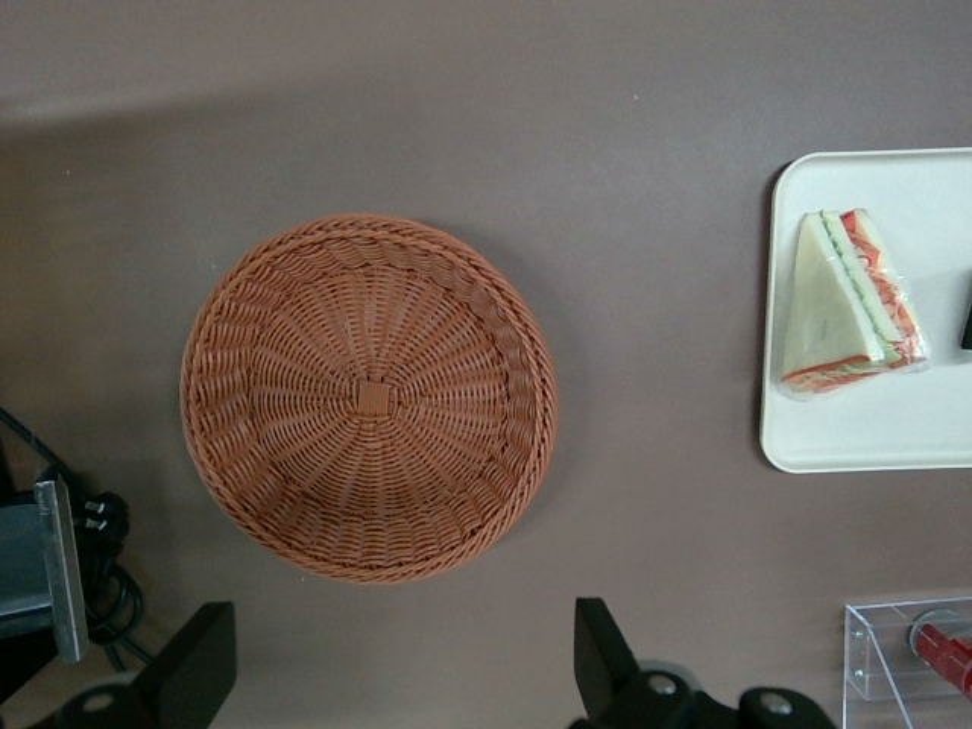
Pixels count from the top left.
1. Compared to the sandwich, does the basket near (369, 391) lie to the left or the right in this wrist-camera image?
left
2. If the gripper fingers can only open to 20 in, is the basket near (369, 391) narrow enough to fit between them? True or false?
true
